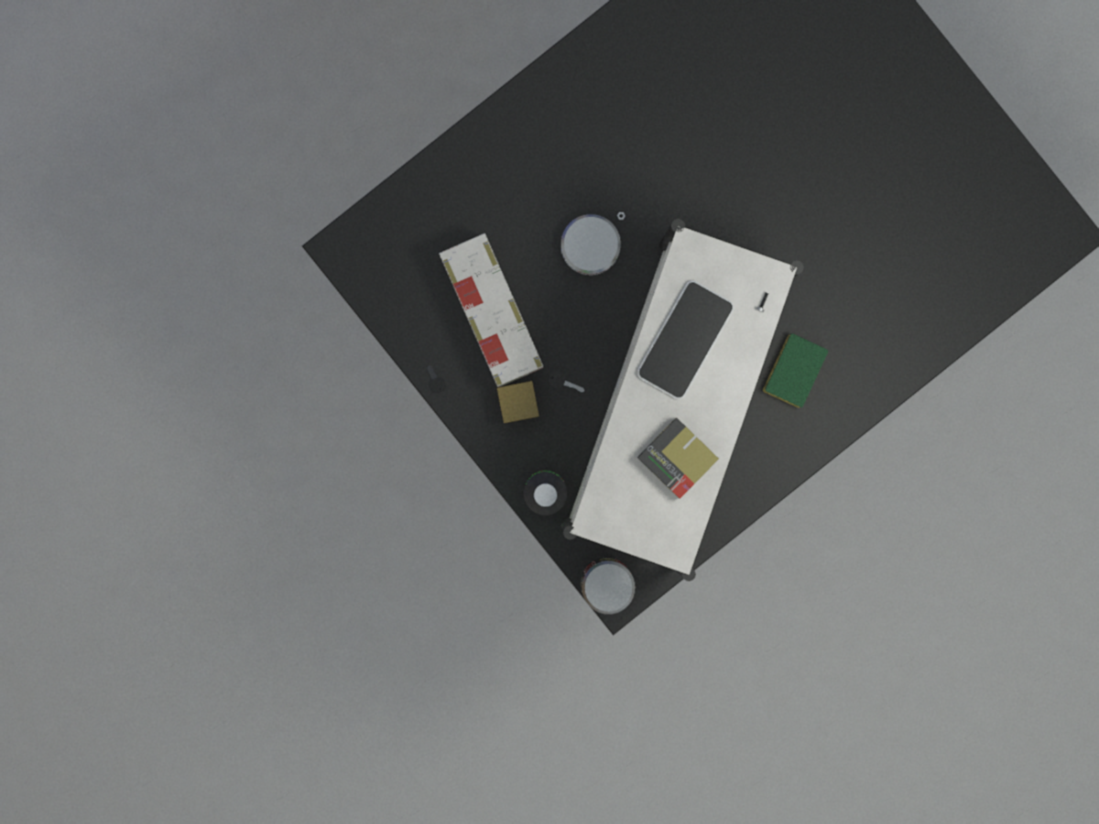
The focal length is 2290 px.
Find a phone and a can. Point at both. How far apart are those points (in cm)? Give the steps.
Phone: at (685, 340), depth ≈ 299.3 cm
Can: at (591, 244), depth ≈ 327.4 cm
Offset across the image ≈ 18.7 cm
Depth offset = 327.4 - 299.3 = 28.1 cm
Straight-line distance = √(offset across the image² + depth offset²) = √(18.7² + 28.1²) = 33.8 cm
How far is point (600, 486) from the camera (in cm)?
299.8
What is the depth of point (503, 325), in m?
3.235
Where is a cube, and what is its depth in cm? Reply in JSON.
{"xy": [517, 402], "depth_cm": 325.6}
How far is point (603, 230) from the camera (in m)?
3.274
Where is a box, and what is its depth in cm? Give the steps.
Pixel: (491, 310)
Opposite edges: (462, 244), (520, 376)
Size in pixels = √((520 - 462)² + (376 - 244)²) = 144 px
Actual size ≈ 20.5 cm
Depth = focal length × actual size / size in pixels = 2290 × 20.5 / 144 = 326.0 cm
